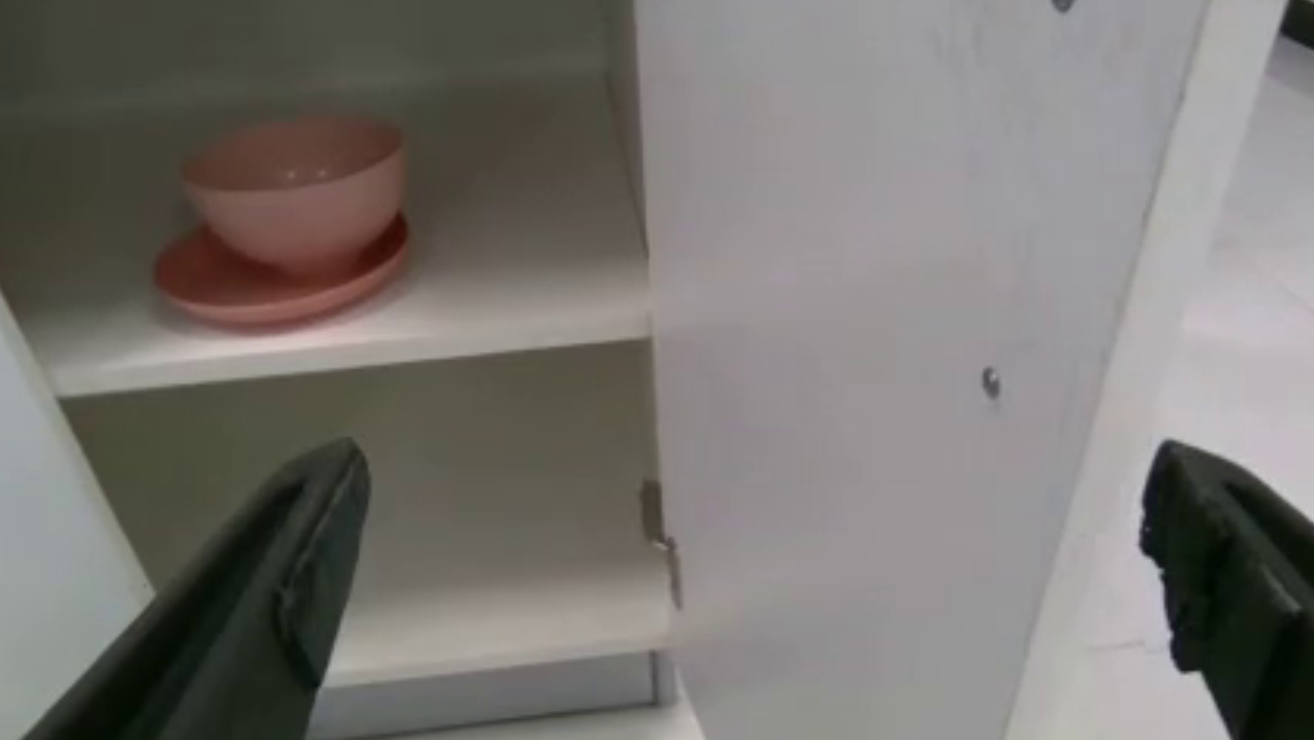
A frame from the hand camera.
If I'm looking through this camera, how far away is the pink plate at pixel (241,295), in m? around 0.644 metres
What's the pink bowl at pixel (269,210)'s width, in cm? around 12.7 centimetres
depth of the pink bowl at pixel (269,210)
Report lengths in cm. around 62.2 centimetres
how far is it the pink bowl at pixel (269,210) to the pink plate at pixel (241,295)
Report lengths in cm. around 5.9 centimetres
